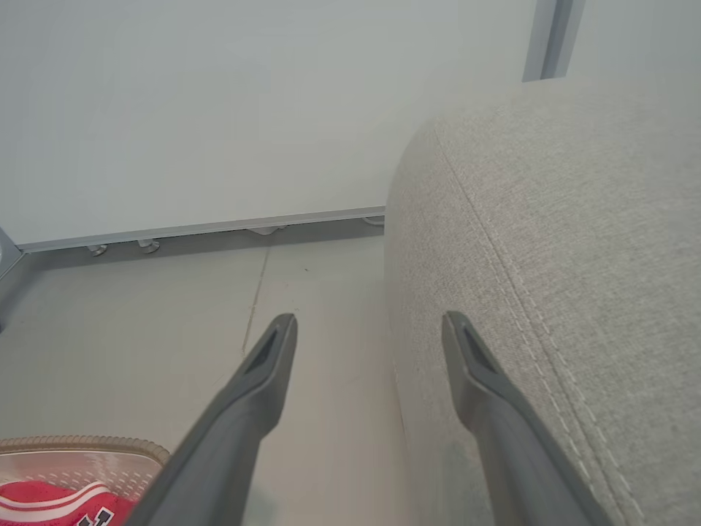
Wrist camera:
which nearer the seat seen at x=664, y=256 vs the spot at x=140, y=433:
seat seen at x=664, y=256
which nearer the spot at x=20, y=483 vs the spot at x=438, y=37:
spot at x=20, y=483
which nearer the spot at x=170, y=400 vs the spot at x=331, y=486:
spot at x=331, y=486
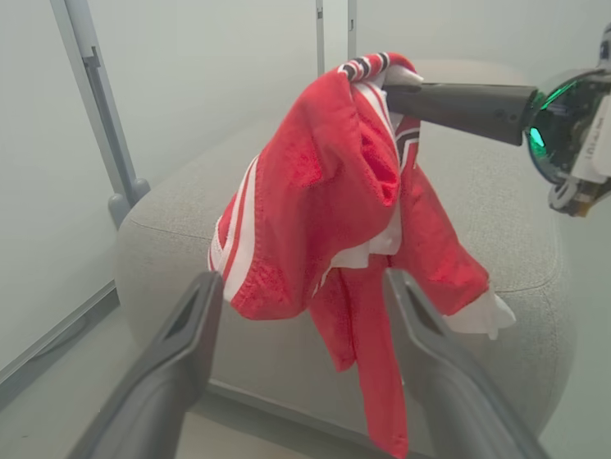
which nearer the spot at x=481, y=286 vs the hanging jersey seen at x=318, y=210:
hanging jersey seen at x=318, y=210
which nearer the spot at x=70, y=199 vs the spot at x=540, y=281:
spot at x=540, y=281
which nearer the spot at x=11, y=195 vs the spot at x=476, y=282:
spot at x=476, y=282
